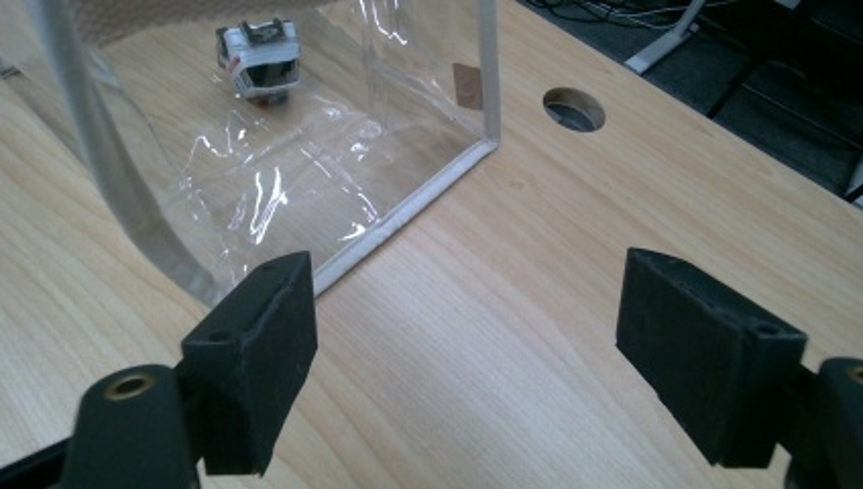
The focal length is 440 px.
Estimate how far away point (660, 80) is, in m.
1.502
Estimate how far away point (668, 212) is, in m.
0.288
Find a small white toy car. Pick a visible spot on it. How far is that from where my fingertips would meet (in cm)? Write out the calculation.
Where the fingertips would meet: pixel (465, 278), depth ~ 11.2 cm
Small white toy car: pixel (255, 47), depth ~ 24.7 cm
Ahead = object depth - fingertip depth = 24.7 - 11.2 = 13.5 cm
Right of the fingertips ~ -10.7 cm
Down from the fingertips ~ -12.0 cm
Straight-line distance = sqrt(ahead**2 + right**2 + down**2) = sqrt(13.5**2 + (-10.7)**2 + (-12.0)**2) = 21.0 cm
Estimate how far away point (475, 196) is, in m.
0.271
